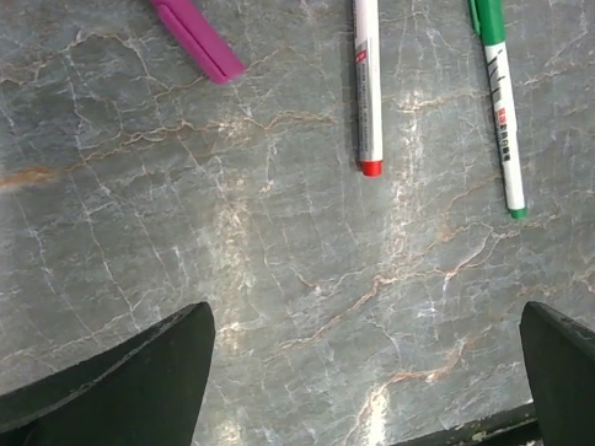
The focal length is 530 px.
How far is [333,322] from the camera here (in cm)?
27.0

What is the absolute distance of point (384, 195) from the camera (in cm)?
26.0

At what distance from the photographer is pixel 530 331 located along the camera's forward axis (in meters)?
0.129

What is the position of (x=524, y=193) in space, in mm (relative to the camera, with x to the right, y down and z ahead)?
(133, -18, 299)

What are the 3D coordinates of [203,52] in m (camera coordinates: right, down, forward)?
(-0.033, -0.061, 0.199)

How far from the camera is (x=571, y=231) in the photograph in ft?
1.072

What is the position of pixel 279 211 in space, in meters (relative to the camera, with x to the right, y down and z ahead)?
(-0.007, -0.005, 0.241)

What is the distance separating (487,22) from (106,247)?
196 mm

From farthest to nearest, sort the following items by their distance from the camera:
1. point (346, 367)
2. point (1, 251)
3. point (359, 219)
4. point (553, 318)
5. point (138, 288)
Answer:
point (346, 367), point (359, 219), point (138, 288), point (1, 251), point (553, 318)

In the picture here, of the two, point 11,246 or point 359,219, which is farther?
point 359,219

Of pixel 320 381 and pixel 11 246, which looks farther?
pixel 320 381

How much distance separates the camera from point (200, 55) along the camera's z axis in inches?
7.83

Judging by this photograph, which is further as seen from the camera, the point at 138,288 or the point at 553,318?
the point at 138,288

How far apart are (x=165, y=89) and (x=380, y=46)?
95 millimetres

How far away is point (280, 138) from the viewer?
0.759ft

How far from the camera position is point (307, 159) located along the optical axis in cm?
23.9

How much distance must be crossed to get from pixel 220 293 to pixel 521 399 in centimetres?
24.4

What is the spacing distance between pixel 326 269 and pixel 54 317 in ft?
0.379

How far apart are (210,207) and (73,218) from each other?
0.050 meters

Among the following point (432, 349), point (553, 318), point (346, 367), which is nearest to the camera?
point (553, 318)

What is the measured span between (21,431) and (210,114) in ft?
0.531

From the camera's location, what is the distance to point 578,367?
0.098 metres

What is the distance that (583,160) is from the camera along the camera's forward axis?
31.3 cm
